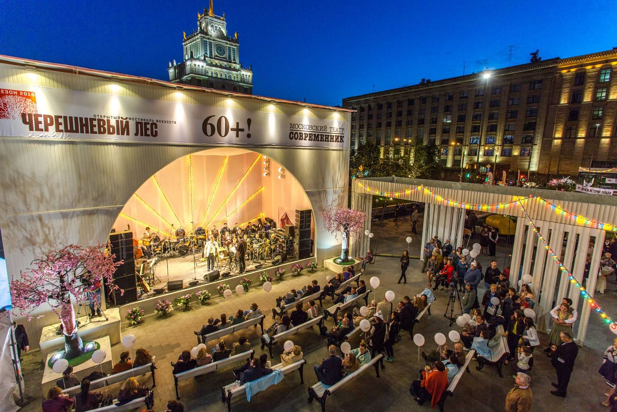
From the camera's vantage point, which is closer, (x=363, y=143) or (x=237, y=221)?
(x=237, y=221)

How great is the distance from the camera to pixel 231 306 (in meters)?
10.3

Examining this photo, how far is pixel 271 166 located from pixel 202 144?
22.3 ft

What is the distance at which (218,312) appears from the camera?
32.3ft

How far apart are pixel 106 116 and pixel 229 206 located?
8.64 meters

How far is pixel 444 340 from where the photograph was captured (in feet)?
21.9

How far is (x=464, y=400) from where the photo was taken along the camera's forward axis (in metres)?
6.30

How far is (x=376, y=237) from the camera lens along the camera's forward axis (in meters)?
19.0

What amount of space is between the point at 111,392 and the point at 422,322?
816cm

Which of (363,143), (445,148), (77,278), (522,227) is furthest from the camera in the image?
(363,143)

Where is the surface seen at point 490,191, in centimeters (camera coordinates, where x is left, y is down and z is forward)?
(-694, -54, 1166)

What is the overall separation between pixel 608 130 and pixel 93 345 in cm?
5022

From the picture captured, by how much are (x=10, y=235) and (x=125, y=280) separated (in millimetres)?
2917

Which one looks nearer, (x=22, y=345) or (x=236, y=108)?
(x=22, y=345)

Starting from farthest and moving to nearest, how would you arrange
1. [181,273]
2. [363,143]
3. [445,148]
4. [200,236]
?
[363,143], [445,148], [200,236], [181,273]

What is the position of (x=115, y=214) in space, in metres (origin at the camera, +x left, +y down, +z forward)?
(5.59, 0.23, 8.87)

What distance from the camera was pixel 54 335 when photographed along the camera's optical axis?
25.0 feet

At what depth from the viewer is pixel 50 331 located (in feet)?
25.5

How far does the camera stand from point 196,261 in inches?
542

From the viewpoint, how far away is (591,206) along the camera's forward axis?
7.98 metres

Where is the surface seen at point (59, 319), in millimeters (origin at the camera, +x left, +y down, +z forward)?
(6654, 3026, 8156)

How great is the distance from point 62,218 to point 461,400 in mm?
10439

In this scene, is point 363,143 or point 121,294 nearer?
point 121,294
